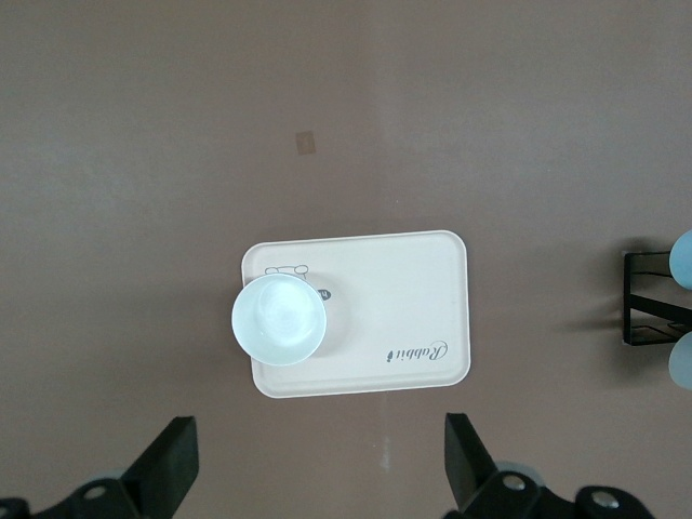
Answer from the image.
Input: the depth at the white bowl @ (279, 318)? Answer in millimetres. Tell me briefly.
Output: It's about 569 mm away.
Input: please estimate depth for the spot at pixel (406, 101)
Answer in millimetres. Tell me briefly.
Output: 551 mm or so.
Input: What's the z-distance of the spot at pixel (194, 218) from the camera? Answer in millimetres. Tell me briefly.
Output: Looks like 568 mm.
Input: Estimate the real-world distance between the white bowl @ (279, 318) and the spot at pixel (60, 291). Answer in millimetres. Tell me briefly.
Output: Roughly 310 mm in a straight line.
Input: What distance is the cream tray @ (410, 292) from the camera at? Answer in millimetres. Tell me briefly.
Output: The camera is 581 mm from the cream tray @ (410, 292).
Input: At what distance from the camera does the spot at pixel (270, 65) appear? Answer in millimetres. Tell me briefly.
Output: Looks like 545 mm.
Input: Is the gap between the camera and the spot at pixel (624, 36) smaller than 300 mm?
Output: No
Input: What is the distance between the camera and the spot at pixel (60, 291)? Answer in millimetres. Tell me briefly.
Output: I'd say 578 mm.
